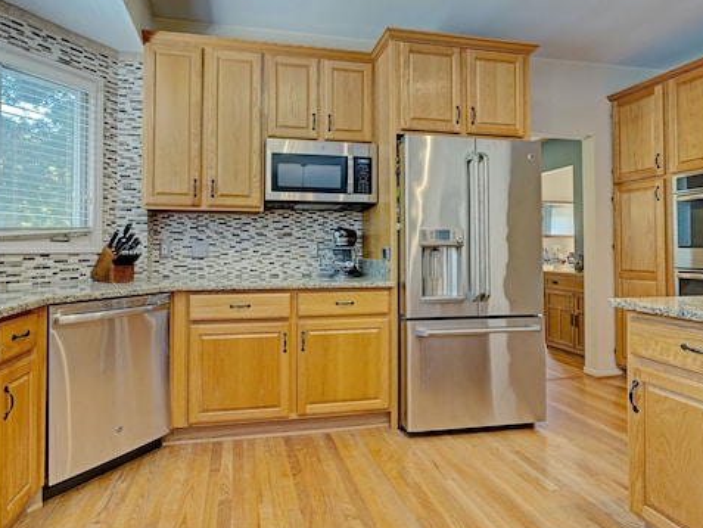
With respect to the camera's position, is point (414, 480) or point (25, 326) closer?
point (25, 326)

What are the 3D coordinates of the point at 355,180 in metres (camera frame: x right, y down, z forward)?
(0.02, -0.54, 2.86)

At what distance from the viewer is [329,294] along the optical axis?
258 centimetres

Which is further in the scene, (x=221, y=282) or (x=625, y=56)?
(x=625, y=56)

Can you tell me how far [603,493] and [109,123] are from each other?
3285mm

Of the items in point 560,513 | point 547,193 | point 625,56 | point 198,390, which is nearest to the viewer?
point 560,513

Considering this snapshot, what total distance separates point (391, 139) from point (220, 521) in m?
2.12

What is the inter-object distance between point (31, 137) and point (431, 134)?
226 centimetres

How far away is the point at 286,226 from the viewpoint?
124 inches

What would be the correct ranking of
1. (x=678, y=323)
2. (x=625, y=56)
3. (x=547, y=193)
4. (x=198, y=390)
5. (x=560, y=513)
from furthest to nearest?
(x=547, y=193) → (x=625, y=56) → (x=198, y=390) → (x=560, y=513) → (x=678, y=323)

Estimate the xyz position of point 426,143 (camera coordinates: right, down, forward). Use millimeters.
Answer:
(426, -698, 2596)

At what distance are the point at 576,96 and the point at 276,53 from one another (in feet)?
8.51

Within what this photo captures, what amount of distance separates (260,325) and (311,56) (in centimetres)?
174

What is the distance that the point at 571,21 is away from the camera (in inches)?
124

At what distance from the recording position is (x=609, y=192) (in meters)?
3.91

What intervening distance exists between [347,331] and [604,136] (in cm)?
290

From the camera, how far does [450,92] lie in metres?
2.74

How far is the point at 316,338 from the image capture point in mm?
2578

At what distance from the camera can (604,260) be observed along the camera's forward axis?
12.8 feet

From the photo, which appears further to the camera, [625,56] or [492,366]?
[625,56]

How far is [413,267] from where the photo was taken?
260cm

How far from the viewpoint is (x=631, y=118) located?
3720 millimetres

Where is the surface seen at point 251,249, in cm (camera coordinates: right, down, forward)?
(-71, -10, 307)
